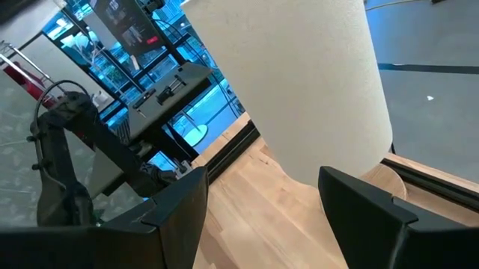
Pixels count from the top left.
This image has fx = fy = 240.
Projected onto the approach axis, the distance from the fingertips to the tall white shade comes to 11.9 cm.
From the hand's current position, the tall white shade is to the right.
